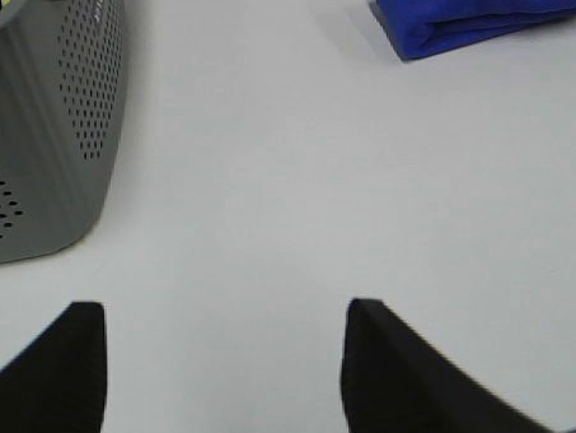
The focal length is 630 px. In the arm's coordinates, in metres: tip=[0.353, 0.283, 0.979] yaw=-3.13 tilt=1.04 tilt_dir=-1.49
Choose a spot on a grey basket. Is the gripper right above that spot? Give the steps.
Grey basket: at (10, 157)
Where the gripper would land: below the image
Offset right in the image ~ -0.137 m
Offset up in the image ~ 0.190 m
Image right, in the arm's axes = (cos(yaw), sin(yaw)) = (cos(-3.13), sin(-3.13)) = (-1.000, -0.012)
Image up, in the arm's axes = (-sin(yaw), cos(yaw)) = (0.012, -1.000)
Move = offset right * image right + offset up * image up = -0.137 * (-1.000, -0.012) + 0.190 * (0.012, -1.000) = (0.139, -0.188) m
New position = tip + move = (0.353, 0.283) + (0.139, -0.188) = (0.492, 0.095) m
Distance to move = sqrt(0.139**2 + (-0.188)**2) = 0.234 m
Lined up (within 0.02 m)? 0.234 >= 0.02, so no
